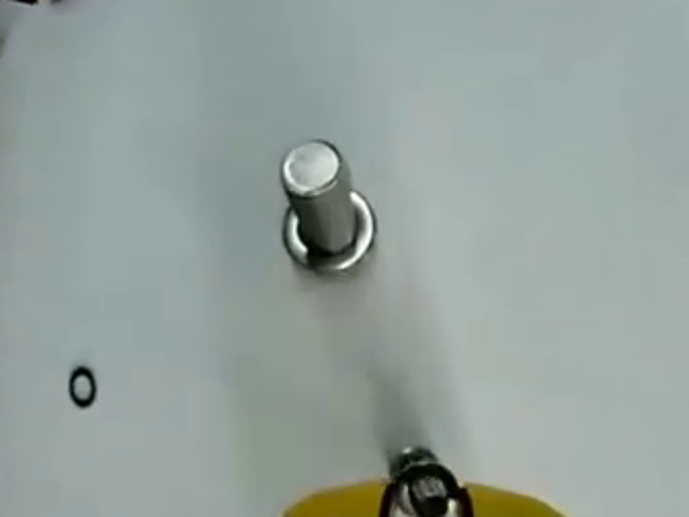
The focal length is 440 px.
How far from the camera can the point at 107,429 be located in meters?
0.166

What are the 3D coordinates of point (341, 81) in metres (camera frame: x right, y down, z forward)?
(-0.004, -0.089, 0.206)

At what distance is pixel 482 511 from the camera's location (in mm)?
81

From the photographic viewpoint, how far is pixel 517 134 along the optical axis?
0.191 m

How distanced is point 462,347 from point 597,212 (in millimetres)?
92

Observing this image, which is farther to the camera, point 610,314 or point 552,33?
point 552,33

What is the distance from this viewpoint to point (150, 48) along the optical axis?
0.744ft

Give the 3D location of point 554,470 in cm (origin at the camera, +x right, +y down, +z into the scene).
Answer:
(8.4, 8.6, 14.7)

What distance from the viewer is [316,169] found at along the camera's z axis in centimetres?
11.7

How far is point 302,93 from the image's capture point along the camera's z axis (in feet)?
0.673

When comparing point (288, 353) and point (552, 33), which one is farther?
point (552, 33)

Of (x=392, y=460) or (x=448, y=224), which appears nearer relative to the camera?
(x=392, y=460)

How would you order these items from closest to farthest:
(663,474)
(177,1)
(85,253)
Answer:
(663,474)
(85,253)
(177,1)

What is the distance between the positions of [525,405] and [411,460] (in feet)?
0.168

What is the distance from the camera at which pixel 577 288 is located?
0.550ft

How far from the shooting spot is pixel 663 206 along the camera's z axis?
176 millimetres

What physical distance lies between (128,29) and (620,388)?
34.7 centimetres

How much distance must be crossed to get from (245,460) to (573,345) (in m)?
0.144

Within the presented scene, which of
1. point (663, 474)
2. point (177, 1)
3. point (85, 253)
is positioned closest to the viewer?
point (663, 474)

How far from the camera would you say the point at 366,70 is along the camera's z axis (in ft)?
0.678

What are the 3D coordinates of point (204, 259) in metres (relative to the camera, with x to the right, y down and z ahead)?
(-0.062, 0.000, 0.184)

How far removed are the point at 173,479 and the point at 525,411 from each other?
15.1 cm

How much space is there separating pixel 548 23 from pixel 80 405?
32.2cm
